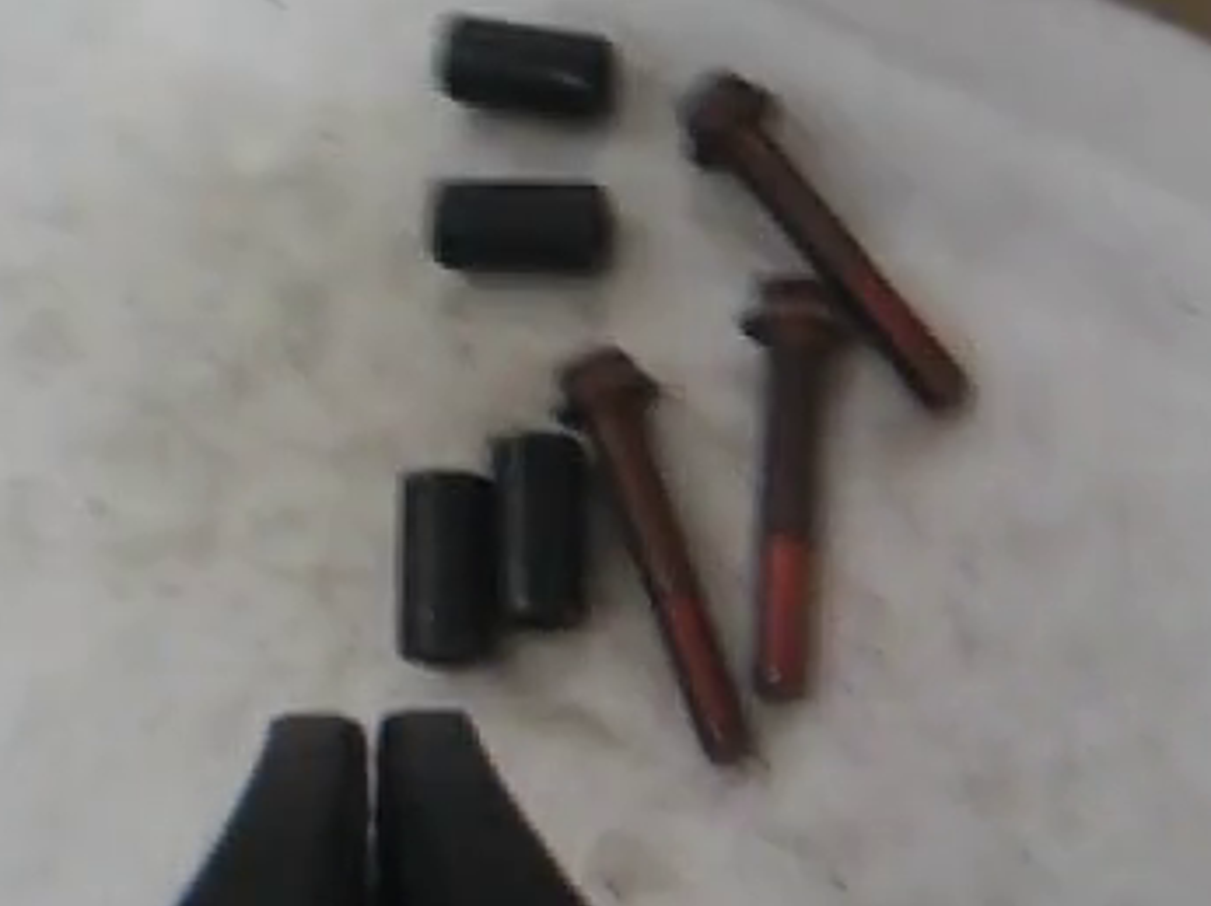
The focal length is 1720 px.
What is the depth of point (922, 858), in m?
0.290
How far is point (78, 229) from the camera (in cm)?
39.0
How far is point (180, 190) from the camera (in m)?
0.384
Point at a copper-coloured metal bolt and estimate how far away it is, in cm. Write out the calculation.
Pixel: (799, 330)
Opposite edges: (794, 277), (806, 690)
Size in pixels = √((806 − 794)² + (690 − 277)²) = 413 px
True size ≈ 7.4 cm
Depth = focal length × true size ÷ size in pixels = 1720 × 7.4 ÷ 413 = 30.8 cm
